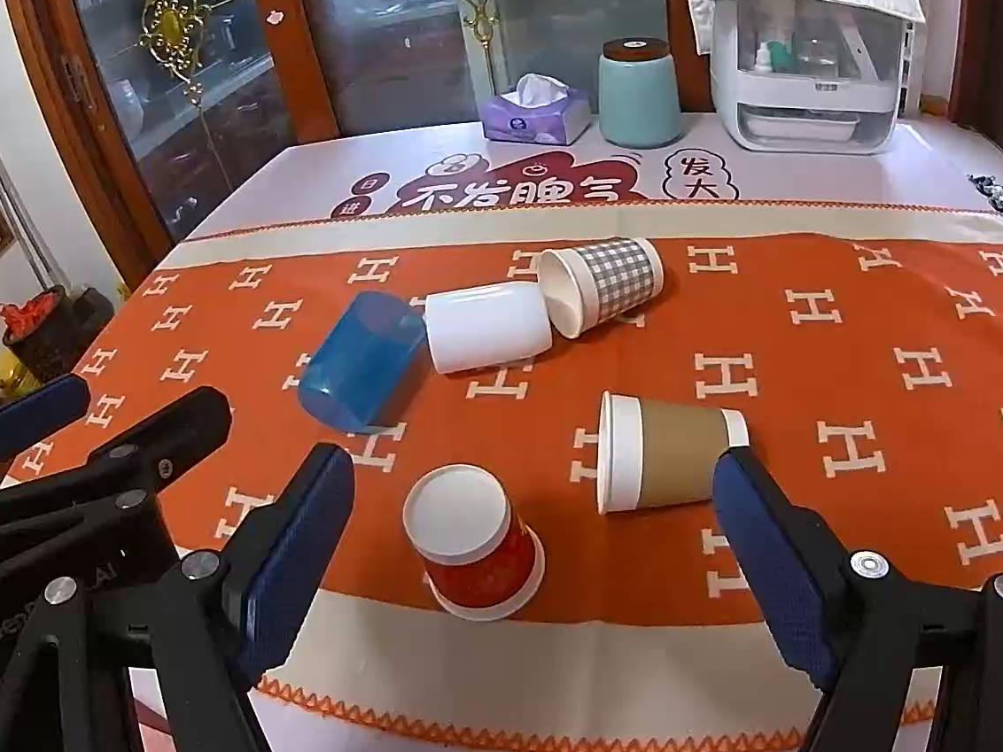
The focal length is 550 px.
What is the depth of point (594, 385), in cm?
41.5
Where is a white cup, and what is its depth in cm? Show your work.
Position in the image: (497, 324)
Edge pixels: (427, 336), (547, 316)
Apparent size = √((547 - 427)² + (336 - 316)²) = 122 px
True size ≈ 9.3 cm
Depth = focal length · true size / apparent size = 550 · 9.3 / 122 = 41.9 cm
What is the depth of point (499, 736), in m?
0.230
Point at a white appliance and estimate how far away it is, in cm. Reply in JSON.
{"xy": [802, 16], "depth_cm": 56.2}
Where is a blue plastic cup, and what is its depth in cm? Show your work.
Position in the image: (374, 344)
Edge pixels: (330, 426), (394, 295)
Apparent size = √((394 - 330)² + (426 - 295)²) = 146 px
True size ≈ 11.6 cm
Depth = focal length · true size / apparent size = 550 · 11.6 / 146 = 43.7 cm
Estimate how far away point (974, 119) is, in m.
2.467
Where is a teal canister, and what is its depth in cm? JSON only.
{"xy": [640, 112], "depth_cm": 68.8}
